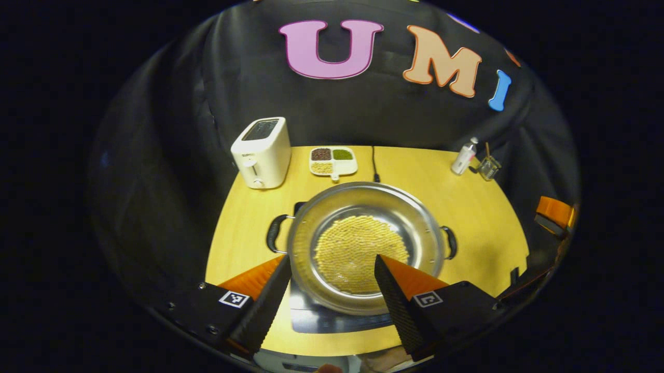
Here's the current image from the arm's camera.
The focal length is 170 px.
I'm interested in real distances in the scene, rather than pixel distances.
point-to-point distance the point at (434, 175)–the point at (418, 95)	342mm
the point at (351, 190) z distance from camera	341mm
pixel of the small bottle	(464, 156)
